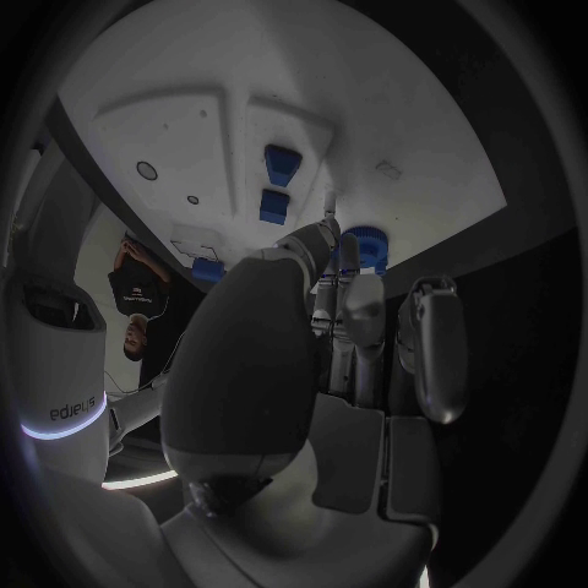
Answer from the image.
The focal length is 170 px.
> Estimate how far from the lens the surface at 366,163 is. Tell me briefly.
Looks like 9.8 cm.
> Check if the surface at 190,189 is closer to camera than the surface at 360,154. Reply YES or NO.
NO
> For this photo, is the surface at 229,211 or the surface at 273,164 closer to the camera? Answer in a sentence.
The surface at 273,164 sits closer.
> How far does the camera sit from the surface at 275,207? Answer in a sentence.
The camera is 12.3 cm from the surface at 275,207.
